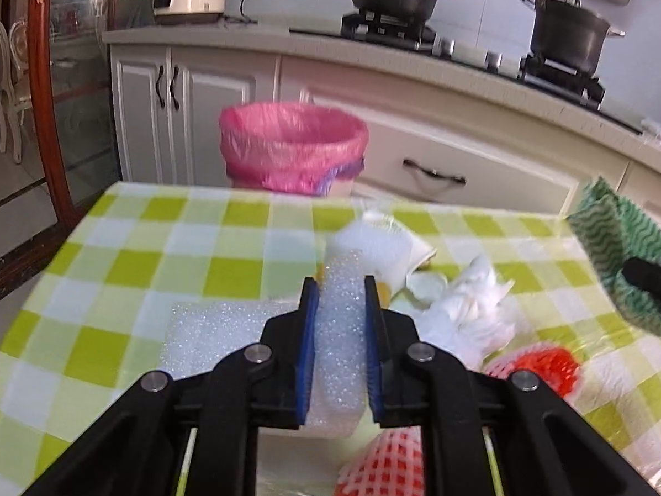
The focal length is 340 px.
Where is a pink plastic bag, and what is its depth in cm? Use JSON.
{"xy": [275, 146], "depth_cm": 45.2}
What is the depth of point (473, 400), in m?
0.061
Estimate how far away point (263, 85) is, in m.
0.732
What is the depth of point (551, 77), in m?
0.637
